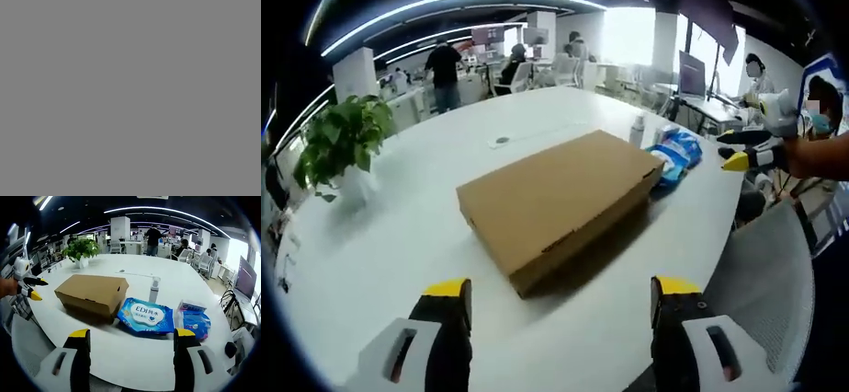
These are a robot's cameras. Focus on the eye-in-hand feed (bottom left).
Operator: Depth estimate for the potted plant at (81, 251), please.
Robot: Maybe 615 millimetres.
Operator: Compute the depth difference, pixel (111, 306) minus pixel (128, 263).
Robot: Something like -526 millimetres.
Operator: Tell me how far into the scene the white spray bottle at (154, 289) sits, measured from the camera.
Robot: Roughly 286 millimetres.
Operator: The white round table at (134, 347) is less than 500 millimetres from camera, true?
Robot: Yes.
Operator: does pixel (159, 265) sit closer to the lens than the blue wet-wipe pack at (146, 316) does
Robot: No.
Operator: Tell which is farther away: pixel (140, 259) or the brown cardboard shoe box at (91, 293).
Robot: I'd go with pixel (140, 259).
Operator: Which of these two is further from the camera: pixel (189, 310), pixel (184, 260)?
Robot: Pixel (184, 260), it's more distant.
